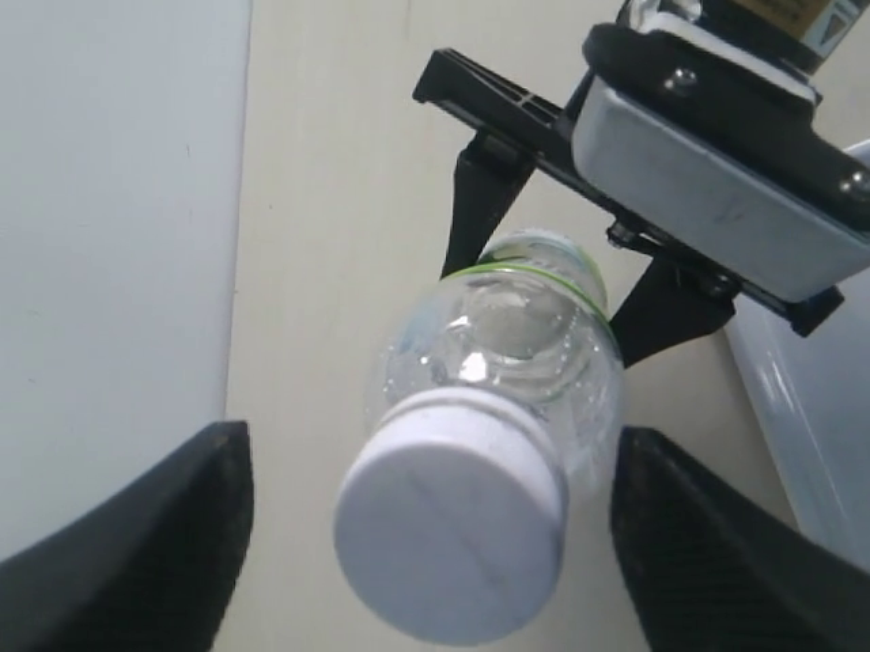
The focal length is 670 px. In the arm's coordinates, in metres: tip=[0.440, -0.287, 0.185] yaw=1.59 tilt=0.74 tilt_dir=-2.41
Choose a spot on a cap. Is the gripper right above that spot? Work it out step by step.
Cap: at (449, 537)
Going straight down, the gripper lands at: (441, 474)
Error right in the picture ~ 0.010 m
Error up in the picture ~ -0.007 m
Picture right, in the arm's axes = (cos(yaw), sin(yaw)) = (cos(1.59), sin(1.59)) = (-0.019, 1.000)
Picture up, in the arm's axes = (-sin(yaw), cos(yaw)) = (-1.000, -0.019)
Move = error right * picture right + error up * picture up = 0.010 * (-0.019, 1.000) + (-0.007) * (-1.000, -0.019) = (0.007, 0.010) m
Target = tip + move = (0.440, -0.287) + (0.007, 0.010) = (0.447, -0.277) m
Distance to move = sqrt(0.007**2 + 0.010**2) = 0.012 m
Lined up (within 0.02 m)? 0.012 < 0.02, so yes
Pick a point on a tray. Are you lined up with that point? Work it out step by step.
Tray: at (816, 408)
Going straight down, the gripper lands at: (441, 474)
Error right in the picture ~ 0.054 m
Error up in the picture ~ 0.014 m
Picture right, in the arm's axes = (cos(yaw), sin(yaw)) = (cos(1.59), sin(1.59)) = (-0.019, 1.000)
Picture up, in the arm's axes = (-sin(yaw), cos(yaw)) = (-1.000, -0.019)
Move = error right * picture right + error up * picture up = 0.054 * (-0.019, 1.000) + 0.014 * (-1.000, -0.019) = (-0.015, 0.054) m
Target = tip + move = (0.440, -0.287) + (-0.015, 0.054) = (0.425, -0.233) m
Distance to move = sqrt((-0.015)**2 + 0.054**2) = 0.056 m
Lined up (within 0.02 m)? 0.056 >= 0.02, so no
